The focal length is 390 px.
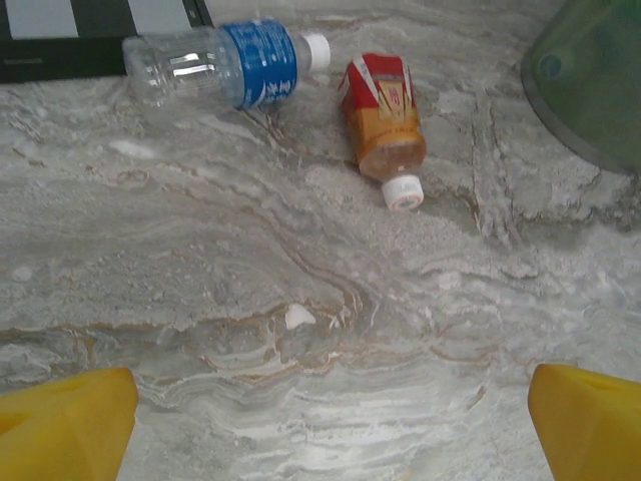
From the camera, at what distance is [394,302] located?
1.007 feet

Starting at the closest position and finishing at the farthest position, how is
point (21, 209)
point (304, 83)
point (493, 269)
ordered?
1. point (21, 209)
2. point (493, 269)
3. point (304, 83)

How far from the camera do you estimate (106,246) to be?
10.48 inches

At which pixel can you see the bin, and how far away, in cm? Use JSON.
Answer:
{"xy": [591, 80], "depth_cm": 39.9}

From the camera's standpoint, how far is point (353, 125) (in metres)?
0.331

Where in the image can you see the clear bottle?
[219,66]

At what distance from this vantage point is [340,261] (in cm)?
30.9

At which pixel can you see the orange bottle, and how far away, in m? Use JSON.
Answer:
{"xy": [386, 120], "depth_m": 0.305}

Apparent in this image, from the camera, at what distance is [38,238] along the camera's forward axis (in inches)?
10.10

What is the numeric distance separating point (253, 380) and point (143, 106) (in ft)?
0.673

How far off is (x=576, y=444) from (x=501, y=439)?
0.812 feet

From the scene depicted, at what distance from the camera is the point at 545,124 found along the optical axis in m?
0.444

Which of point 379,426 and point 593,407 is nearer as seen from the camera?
point 593,407

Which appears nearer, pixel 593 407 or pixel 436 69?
pixel 593 407

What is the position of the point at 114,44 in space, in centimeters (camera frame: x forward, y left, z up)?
(29.2, 15.8, 14.7)

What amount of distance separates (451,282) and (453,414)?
103 mm

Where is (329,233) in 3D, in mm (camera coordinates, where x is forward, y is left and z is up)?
(316, -3, 6)

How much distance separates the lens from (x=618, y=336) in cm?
35.2

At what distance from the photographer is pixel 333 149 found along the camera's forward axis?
350mm

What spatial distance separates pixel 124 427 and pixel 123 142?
26.4 cm
